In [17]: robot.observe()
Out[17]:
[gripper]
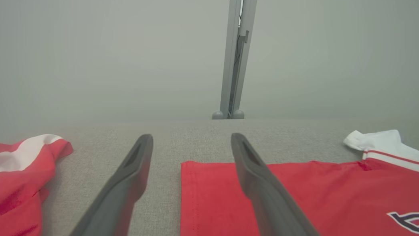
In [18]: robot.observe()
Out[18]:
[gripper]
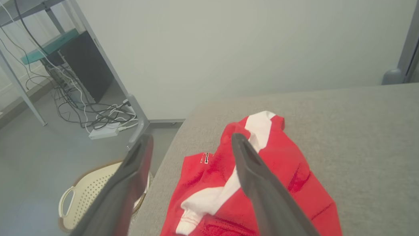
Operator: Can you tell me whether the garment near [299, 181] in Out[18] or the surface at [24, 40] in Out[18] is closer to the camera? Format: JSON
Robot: {"value": "garment near [299, 181] in Out[18]"}
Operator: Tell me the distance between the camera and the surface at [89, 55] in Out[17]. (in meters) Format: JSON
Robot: {"value_m": 0.567}
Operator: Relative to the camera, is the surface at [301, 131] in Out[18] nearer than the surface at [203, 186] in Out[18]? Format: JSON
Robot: {"value": false}
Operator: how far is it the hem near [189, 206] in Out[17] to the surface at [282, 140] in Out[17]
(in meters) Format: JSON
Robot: {"value_m": 0.204}
